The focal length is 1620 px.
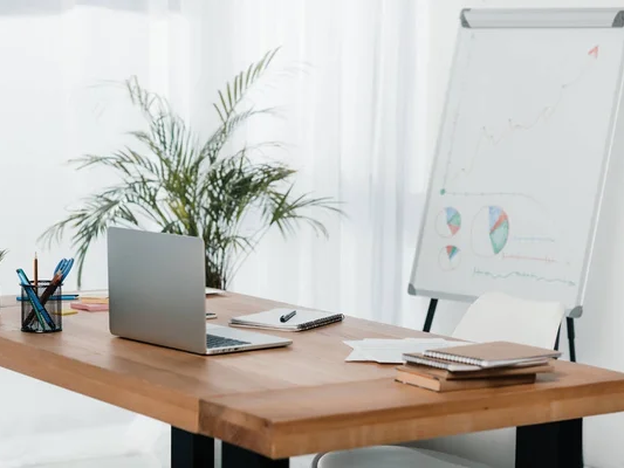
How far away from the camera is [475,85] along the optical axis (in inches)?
242

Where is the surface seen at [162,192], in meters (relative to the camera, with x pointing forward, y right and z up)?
(6.86, -0.63, 0.18)

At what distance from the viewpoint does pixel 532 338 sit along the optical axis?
4453 millimetres

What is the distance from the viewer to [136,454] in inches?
264

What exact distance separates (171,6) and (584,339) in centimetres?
219

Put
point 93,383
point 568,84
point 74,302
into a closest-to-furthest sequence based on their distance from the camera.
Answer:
point 93,383 → point 74,302 → point 568,84

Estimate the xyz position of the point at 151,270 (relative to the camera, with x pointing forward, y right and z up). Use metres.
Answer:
(3.51, -0.35, -0.08)

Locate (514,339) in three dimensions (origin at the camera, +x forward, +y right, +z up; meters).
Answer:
(4.48, 0.56, -0.29)

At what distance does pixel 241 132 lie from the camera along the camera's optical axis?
23.0 feet

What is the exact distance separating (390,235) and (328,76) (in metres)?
0.81

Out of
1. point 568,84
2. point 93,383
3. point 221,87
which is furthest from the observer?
point 221,87

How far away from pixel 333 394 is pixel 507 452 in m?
3.80

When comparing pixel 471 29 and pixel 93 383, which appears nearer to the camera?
pixel 93 383

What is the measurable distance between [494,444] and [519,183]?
125cm

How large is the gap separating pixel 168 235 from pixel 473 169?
2.83 metres

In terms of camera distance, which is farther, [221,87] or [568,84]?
[221,87]

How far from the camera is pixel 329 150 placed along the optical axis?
7322 mm

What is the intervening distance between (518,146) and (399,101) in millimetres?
1578

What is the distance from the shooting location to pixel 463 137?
20.2 feet

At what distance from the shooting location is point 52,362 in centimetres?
337

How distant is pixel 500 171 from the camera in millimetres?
5976

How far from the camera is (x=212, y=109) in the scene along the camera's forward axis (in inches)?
270
